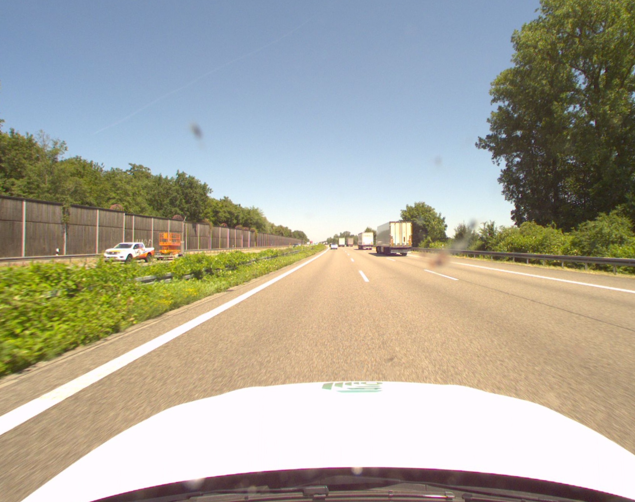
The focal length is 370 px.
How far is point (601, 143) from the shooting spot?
3931 centimetres

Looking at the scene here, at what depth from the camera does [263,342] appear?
235 inches

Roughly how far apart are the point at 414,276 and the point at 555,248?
1159 centimetres

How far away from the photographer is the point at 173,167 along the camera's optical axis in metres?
64.0

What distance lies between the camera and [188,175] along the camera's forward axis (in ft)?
216

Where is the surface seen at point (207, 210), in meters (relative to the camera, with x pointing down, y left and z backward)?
(-8.02, 22.01, -77.58)

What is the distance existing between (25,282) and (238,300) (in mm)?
4688

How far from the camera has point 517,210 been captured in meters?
59.3

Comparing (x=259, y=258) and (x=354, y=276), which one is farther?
(x=259, y=258)

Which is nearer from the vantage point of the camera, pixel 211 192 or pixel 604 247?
pixel 604 247

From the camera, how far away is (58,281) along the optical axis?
7598 millimetres

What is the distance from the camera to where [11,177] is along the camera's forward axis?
45.2 meters

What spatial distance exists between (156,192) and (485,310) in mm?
63322

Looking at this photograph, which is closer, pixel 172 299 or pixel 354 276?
pixel 172 299

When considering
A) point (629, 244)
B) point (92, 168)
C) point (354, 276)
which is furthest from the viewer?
point (92, 168)

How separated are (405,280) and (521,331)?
877 cm

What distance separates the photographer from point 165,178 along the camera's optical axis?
65001 millimetres

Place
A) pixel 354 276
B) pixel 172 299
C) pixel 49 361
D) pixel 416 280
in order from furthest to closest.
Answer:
pixel 354 276, pixel 416 280, pixel 172 299, pixel 49 361

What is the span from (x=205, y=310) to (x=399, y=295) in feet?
17.3

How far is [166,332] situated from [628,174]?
55.9m

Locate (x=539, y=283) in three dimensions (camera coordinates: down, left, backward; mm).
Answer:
(1142, -7864, -12561)

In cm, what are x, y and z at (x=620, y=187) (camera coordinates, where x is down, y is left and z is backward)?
(-708, -3423, -3920)

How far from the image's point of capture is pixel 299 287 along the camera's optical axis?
13.2 metres
